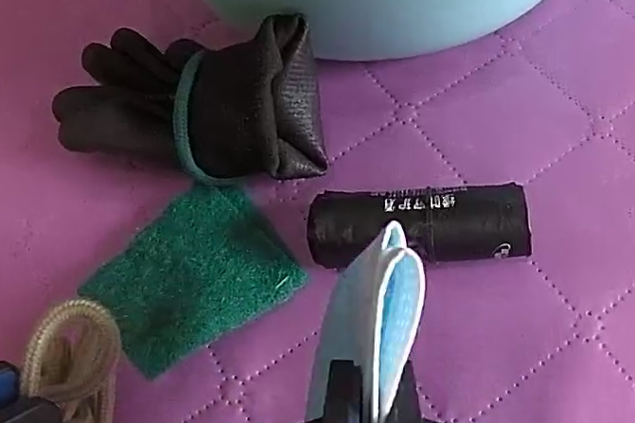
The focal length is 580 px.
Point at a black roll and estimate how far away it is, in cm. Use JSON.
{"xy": [450, 221], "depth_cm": 19.7}
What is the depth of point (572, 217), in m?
0.212
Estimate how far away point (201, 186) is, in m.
0.239
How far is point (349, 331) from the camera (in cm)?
11.9
